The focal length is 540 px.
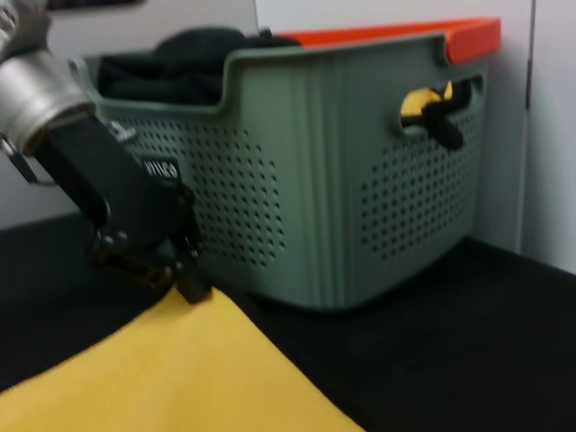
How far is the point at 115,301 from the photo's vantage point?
1.542ft

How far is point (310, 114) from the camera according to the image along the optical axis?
0.352m

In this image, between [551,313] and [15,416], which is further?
[551,313]

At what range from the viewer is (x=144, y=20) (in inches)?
26.94

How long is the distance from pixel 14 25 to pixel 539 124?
1.464 feet

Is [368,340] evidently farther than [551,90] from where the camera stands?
No

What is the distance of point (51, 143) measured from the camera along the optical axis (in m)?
0.321

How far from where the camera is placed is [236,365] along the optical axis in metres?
0.345

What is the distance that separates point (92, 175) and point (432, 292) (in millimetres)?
279

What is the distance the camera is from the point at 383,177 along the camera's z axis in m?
0.397

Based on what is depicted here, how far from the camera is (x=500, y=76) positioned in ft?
1.776

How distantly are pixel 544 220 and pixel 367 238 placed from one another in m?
0.249

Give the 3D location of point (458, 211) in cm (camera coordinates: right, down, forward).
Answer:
(15.1, -0.5, 50.2)

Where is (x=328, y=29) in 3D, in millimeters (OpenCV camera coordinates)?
(45, -244, 709)

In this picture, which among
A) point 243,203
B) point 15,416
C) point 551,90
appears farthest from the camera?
point 551,90

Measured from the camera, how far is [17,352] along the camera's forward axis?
0.409m

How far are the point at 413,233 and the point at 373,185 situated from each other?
7.8 centimetres

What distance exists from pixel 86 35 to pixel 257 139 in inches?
14.56

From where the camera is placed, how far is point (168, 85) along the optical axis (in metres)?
0.443

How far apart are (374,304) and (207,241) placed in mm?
147

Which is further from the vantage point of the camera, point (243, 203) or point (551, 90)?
point (551, 90)

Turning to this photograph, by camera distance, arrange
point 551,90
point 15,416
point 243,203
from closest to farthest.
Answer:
point 15,416, point 243,203, point 551,90

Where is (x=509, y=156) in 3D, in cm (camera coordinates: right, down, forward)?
(22.0, -6.2, 55.9)
